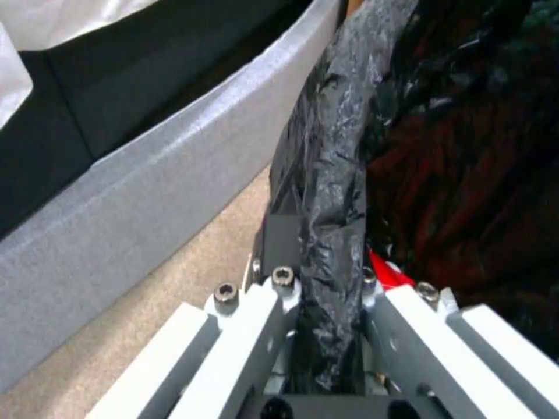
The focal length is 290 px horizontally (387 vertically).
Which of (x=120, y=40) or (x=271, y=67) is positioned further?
(x=271, y=67)

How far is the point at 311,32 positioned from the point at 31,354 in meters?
0.669

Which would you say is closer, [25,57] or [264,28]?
[25,57]

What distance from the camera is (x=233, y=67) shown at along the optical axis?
501 millimetres

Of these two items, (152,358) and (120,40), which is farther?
(120,40)

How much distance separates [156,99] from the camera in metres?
0.409

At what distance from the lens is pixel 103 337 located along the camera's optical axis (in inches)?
17.81

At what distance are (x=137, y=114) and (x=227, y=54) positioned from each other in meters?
0.168

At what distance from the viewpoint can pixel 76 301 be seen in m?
0.420

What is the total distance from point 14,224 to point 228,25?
35.3cm

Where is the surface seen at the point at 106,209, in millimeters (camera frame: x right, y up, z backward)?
(-237, -1, -388)

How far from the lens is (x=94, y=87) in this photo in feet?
1.111

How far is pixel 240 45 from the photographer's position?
498mm

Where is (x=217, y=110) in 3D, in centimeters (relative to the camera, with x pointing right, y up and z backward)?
(-10.2, 12.2, -47.1)

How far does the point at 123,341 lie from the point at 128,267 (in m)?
0.088

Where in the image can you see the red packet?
(387, 272)

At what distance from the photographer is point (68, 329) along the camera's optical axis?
1.417ft

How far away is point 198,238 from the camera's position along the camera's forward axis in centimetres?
55.6
